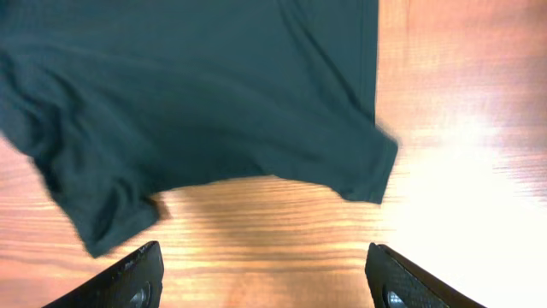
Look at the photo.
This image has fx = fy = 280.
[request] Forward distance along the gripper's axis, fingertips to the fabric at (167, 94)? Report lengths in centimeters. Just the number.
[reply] 31.7
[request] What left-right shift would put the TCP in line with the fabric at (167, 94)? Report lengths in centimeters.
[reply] left: 14.8
